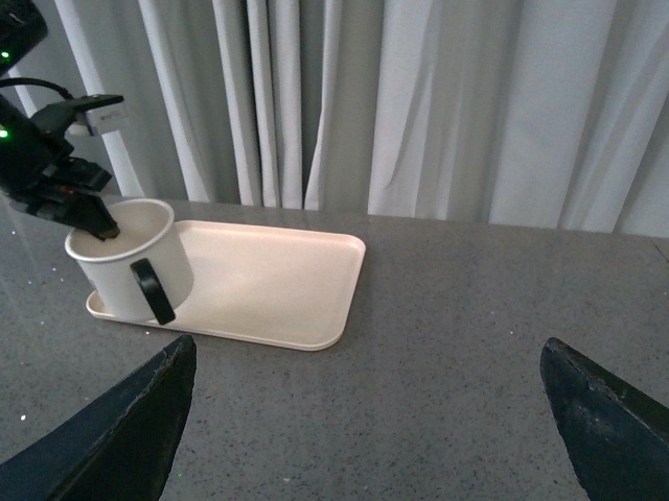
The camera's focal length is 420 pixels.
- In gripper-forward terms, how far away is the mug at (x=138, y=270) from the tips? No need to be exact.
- The mug at (x=138, y=270) is 0.23 m ahead.
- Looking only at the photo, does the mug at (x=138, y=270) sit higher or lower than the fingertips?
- The mug at (x=138, y=270) is higher in the photo.
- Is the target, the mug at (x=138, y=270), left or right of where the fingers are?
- Looks like left.
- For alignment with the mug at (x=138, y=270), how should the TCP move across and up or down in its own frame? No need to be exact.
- Move 0.18 m to the left and 0.12 m down.
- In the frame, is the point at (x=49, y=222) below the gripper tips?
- No.
